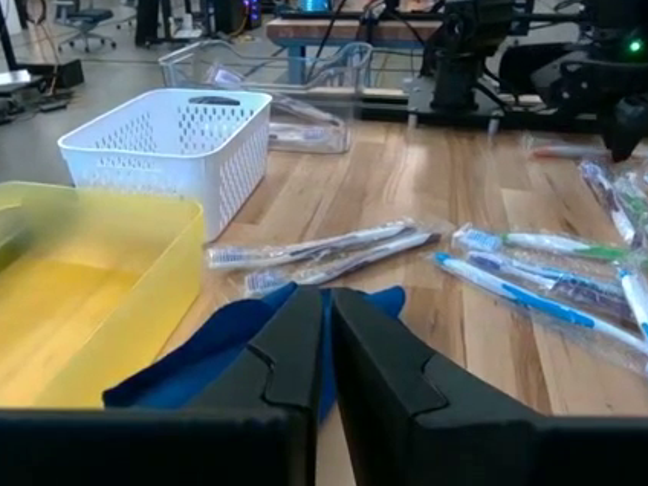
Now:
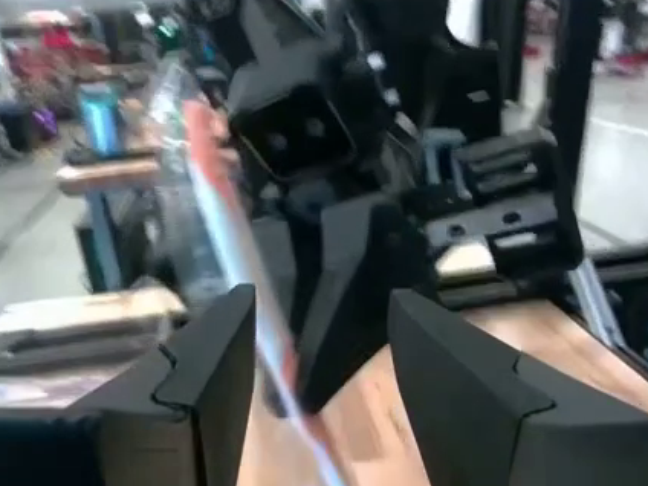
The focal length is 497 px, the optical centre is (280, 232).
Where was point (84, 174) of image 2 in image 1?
[288, 30]
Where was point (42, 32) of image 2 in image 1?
out of view
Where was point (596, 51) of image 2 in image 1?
out of view
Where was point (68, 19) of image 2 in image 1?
out of view
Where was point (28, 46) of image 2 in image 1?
out of view
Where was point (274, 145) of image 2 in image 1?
moved
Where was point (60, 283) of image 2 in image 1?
hidden
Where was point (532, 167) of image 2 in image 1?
moved
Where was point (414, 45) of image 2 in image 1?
moved
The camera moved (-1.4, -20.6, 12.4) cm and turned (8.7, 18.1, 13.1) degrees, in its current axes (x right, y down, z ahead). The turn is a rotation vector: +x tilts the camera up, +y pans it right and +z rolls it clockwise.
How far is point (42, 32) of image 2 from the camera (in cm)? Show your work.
Match in image 1: out of view, so can't triangulate
Estimated depth ≈ 526.1 cm
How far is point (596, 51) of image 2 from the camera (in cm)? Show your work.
Match in image 1: out of view, so can't triangulate
Estimated depth ≈ 54.4 cm
